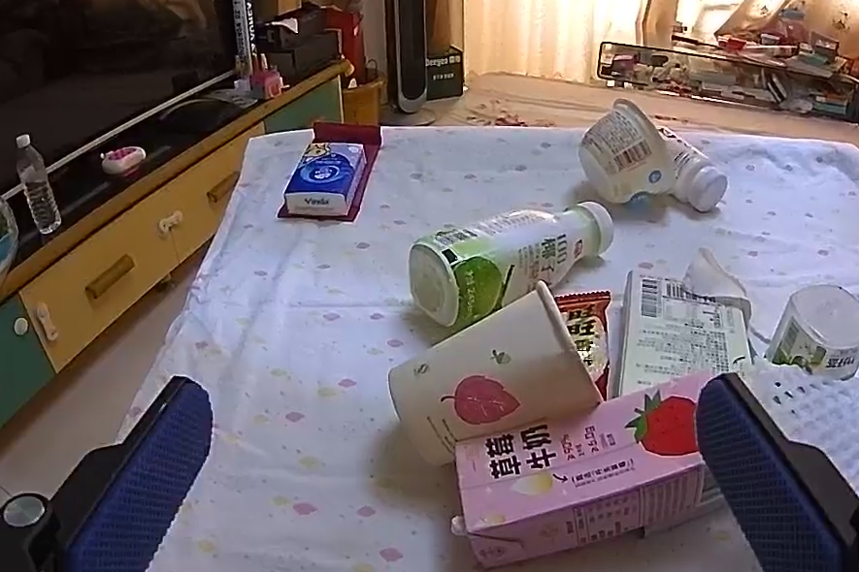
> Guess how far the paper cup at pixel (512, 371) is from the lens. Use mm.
243 millimeters
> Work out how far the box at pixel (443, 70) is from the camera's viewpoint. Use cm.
274.2 centimeters
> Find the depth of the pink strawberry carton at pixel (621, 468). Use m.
0.217 meters
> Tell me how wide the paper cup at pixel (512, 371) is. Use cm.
4.8 centimeters
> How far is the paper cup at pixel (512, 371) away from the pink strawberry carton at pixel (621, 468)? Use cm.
6.1 centimeters
